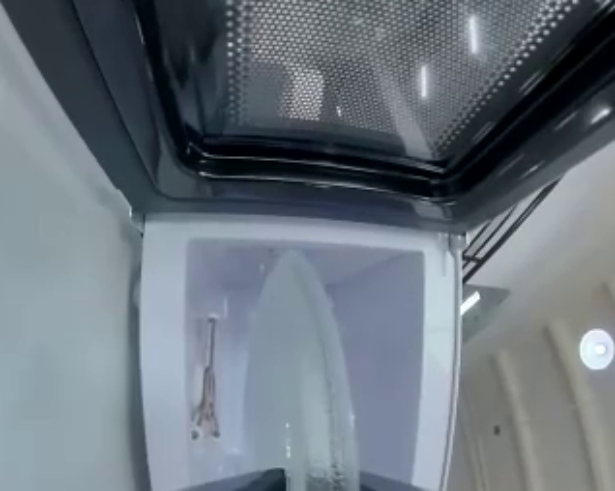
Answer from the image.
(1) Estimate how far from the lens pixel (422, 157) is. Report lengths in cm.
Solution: 17
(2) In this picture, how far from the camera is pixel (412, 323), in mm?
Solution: 218
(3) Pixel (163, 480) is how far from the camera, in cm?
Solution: 15
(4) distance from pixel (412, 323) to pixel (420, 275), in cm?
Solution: 4
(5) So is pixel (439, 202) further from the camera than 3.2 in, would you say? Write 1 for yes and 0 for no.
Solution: 1
